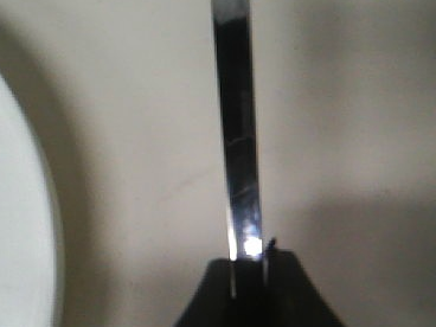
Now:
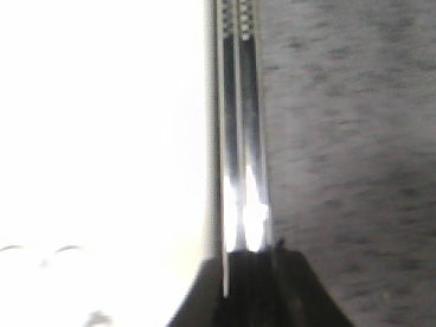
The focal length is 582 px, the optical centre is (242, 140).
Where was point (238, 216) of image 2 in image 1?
moved
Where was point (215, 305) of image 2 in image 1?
on the gripper
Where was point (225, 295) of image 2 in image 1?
on the gripper
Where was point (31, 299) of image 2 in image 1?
out of view
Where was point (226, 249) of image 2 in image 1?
moved
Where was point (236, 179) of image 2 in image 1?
moved
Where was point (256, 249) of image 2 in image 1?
moved
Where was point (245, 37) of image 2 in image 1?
moved
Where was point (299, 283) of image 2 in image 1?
on the gripper
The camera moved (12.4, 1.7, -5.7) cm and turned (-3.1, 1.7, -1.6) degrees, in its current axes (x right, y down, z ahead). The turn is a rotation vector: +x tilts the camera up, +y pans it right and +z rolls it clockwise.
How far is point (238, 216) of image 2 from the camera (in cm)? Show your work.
Match in image 1: it moved, so can't triangulate
Depth ≈ 13.6 cm
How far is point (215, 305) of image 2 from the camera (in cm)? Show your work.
Match in image 1: it moves with the camera, so can't triangulate
Depth ≈ 9.2 cm
